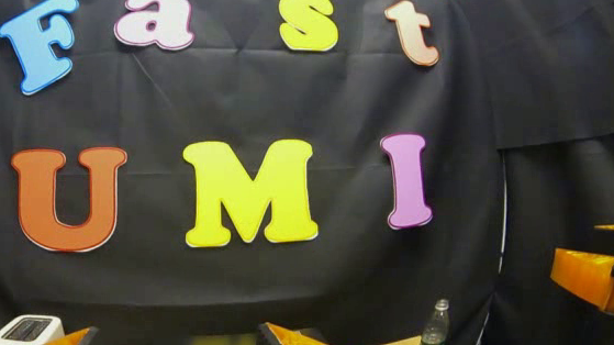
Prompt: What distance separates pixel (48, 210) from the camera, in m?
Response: 0.629

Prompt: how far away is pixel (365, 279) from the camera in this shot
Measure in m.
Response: 0.865

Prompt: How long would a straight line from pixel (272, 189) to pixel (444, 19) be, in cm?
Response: 85.9

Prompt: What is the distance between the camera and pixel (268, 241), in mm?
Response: 802

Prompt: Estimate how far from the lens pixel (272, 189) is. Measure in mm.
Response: 827

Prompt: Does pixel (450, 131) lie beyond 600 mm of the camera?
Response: Yes

